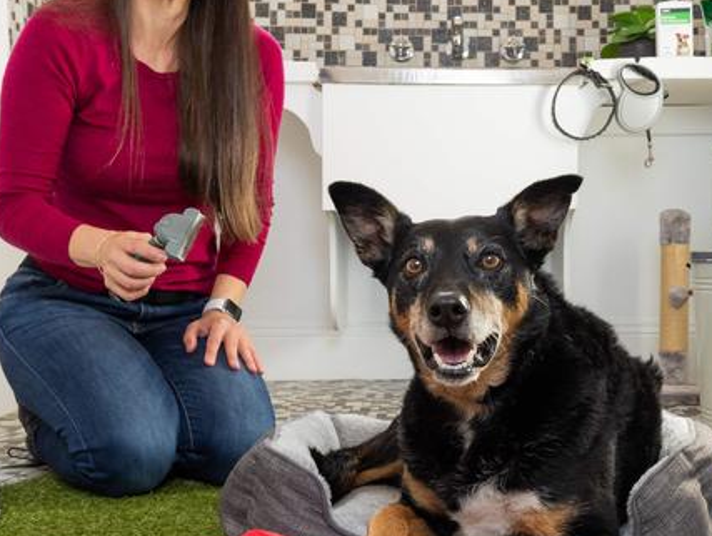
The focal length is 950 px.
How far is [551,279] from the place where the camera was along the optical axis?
168 centimetres

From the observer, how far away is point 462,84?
335 cm

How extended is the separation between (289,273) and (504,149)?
3.86 feet

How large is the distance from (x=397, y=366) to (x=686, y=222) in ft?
4.33

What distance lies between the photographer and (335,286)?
3.72 metres

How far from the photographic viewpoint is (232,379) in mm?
2249

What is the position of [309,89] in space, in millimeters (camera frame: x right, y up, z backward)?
(-168, 641, -3450)

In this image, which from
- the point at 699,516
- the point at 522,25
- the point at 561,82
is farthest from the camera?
the point at 522,25

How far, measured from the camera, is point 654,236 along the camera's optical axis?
13.3 feet

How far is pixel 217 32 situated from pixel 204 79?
12 cm

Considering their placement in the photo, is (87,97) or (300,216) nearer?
(87,97)

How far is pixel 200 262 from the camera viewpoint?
7.82 ft

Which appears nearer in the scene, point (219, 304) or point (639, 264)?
point (219, 304)

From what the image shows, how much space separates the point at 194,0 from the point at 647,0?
2370 mm

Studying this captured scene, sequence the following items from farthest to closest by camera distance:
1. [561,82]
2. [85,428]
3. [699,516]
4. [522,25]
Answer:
[522,25] → [561,82] → [85,428] → [699,516]

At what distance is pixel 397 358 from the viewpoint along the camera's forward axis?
406 cm

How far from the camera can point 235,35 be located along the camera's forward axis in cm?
221

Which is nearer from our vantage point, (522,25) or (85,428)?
(85,428)

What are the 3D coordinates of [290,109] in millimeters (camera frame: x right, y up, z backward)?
(-233, 568, -3441)

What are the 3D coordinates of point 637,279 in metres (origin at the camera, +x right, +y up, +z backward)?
(1.21, -0.05, -4.06)

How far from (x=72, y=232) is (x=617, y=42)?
2.43m

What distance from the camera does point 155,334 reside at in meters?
2.31

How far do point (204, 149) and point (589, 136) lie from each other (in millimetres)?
1869
